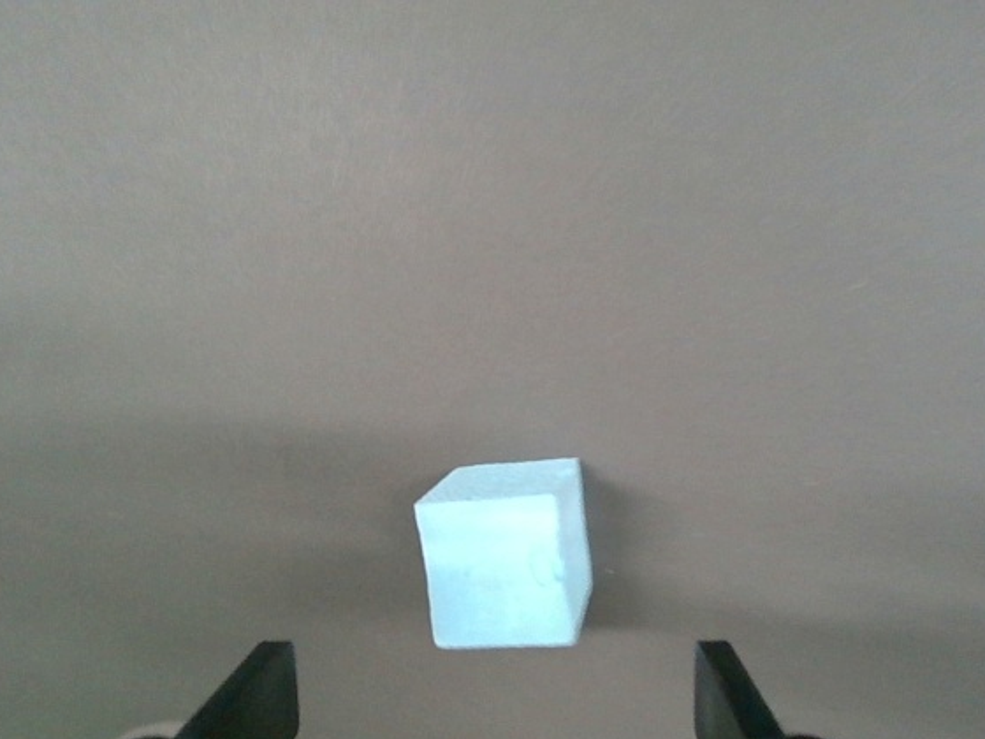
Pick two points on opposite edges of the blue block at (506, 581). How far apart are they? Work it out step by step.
True size ≈ 7.6 cm
Edge pixels: (495, 465), (513, 646)
Apparent size = √((513 − 495)² + (646 − 465)²) = 182 px
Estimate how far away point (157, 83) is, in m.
0.308
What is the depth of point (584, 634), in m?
0.321
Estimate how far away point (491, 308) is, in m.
0.300
